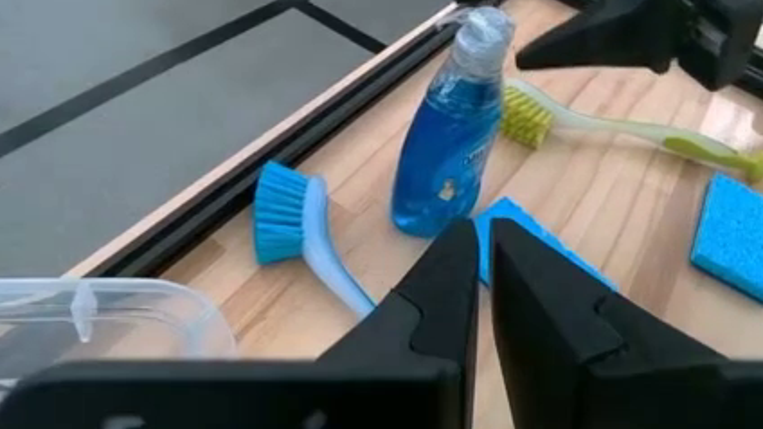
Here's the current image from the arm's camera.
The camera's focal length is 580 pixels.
[INFO] true width of the bottle (cm): 5
[INFO] closer to camera (the sponge at [738, 244] vs the bottle): bottle
[INFO] measured depth of the blue long-handled brush at [290, 202] (cm): 37
